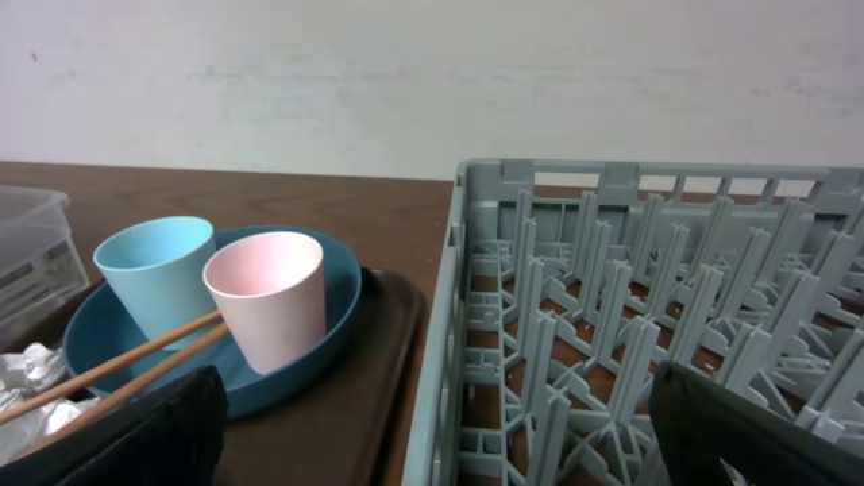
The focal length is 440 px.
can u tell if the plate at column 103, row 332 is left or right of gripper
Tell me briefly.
To line up with the plate at column 103, row 332, the gripper must shift left.
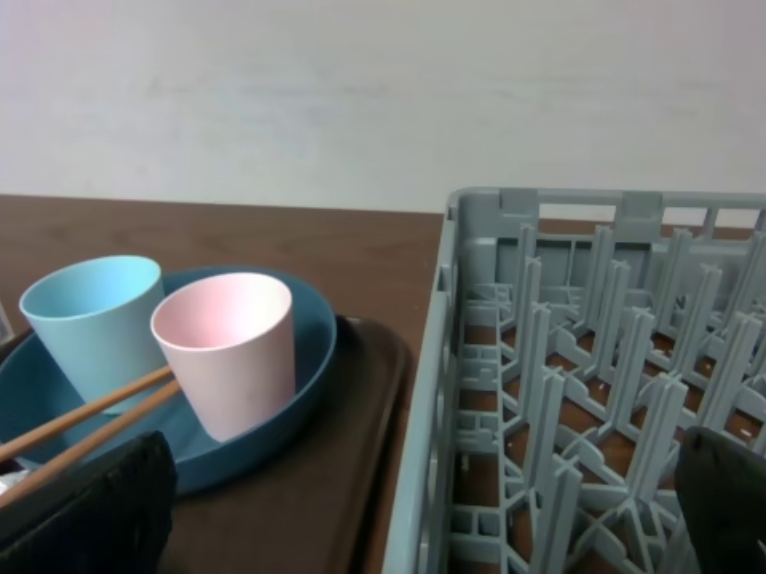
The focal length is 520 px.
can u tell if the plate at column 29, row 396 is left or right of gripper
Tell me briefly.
To line up with the plate at column 29, row 396, the gripper must shift left.
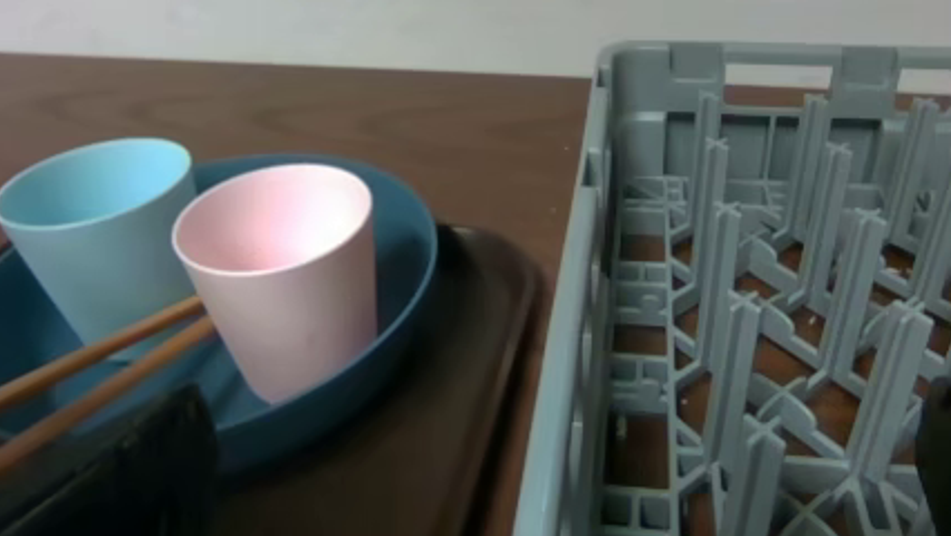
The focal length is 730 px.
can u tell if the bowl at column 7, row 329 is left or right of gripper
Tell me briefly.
To line up with the bowl at column 7, row 329, the gripper must shift left.
